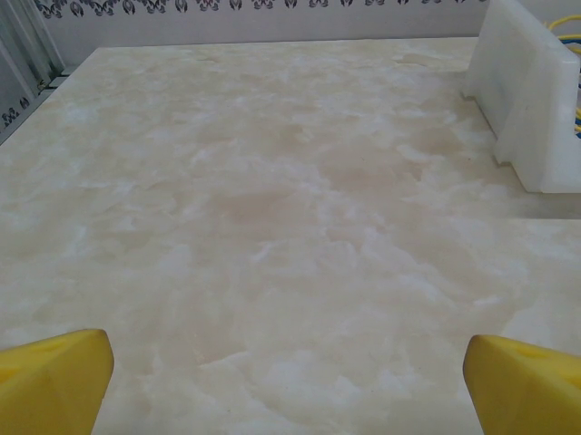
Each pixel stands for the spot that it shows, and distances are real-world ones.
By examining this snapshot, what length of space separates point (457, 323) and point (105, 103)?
33.9cm

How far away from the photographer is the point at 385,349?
0.162 m

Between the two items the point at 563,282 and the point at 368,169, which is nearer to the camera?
the point at 563,282

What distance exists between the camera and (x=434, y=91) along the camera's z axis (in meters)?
0.319

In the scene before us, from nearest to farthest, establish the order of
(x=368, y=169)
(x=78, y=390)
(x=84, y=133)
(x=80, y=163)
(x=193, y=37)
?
1. (x=78, y=390)
2. (x=368, y=169)
3. (x=80, y=163)
4. (x=84, y=133)
5. (x=193, y=37)

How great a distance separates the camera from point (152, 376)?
15.9 cm

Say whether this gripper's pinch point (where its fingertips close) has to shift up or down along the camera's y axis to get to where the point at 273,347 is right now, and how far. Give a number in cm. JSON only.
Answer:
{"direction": "down", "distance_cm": 2.5}

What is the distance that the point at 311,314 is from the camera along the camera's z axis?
0.176 metres

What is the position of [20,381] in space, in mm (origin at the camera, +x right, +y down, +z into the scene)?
(-50, 30, 67)

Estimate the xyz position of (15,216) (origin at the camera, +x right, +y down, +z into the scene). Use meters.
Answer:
(-0.179, -0.003, 0.235)

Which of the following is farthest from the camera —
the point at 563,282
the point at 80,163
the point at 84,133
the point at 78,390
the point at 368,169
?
the point at 84,133

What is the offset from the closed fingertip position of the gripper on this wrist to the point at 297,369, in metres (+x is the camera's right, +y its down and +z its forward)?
(0.005, 0.032, 0.065)

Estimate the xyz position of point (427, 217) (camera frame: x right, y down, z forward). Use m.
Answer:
(0.087, -0.002, 0.217)

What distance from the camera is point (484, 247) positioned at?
0.652ft

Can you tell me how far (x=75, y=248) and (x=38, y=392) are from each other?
163mm

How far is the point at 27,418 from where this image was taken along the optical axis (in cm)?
6.7

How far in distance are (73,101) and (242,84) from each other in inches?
6.45

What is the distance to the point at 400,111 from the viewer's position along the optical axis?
299mm

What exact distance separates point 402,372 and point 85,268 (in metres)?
0.176

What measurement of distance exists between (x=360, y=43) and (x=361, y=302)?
1.072 feet

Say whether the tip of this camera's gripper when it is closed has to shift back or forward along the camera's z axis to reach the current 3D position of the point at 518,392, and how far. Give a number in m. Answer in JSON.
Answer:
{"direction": "back", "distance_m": 0.020}

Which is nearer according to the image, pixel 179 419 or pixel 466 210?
pixel 179 419

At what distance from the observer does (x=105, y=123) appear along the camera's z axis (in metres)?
0.308

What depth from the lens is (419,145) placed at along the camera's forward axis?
266 mm

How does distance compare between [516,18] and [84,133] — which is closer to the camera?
[516,18]

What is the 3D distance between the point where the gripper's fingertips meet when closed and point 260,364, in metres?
0.074

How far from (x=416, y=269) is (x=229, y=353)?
10.6 cm
